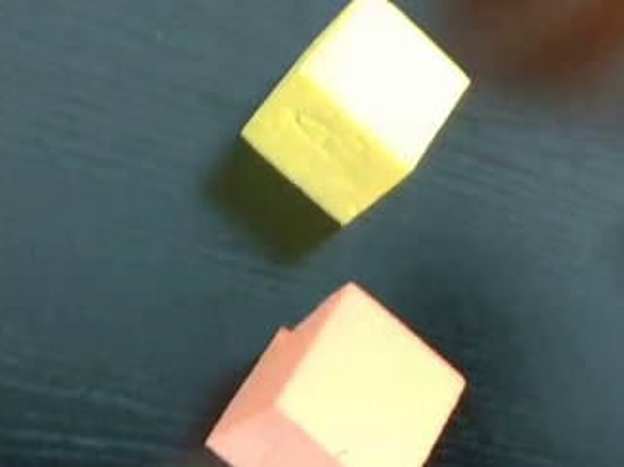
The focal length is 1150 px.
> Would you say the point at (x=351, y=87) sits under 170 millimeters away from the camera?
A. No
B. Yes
A
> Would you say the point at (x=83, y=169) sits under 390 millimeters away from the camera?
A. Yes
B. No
A
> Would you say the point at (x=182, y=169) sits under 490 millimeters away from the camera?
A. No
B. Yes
B
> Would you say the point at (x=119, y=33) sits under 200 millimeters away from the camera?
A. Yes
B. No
B
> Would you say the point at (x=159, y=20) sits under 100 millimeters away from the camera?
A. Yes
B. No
B
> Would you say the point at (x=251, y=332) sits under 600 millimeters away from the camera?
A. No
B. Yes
B
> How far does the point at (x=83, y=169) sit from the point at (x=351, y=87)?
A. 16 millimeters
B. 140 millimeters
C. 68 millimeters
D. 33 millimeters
C
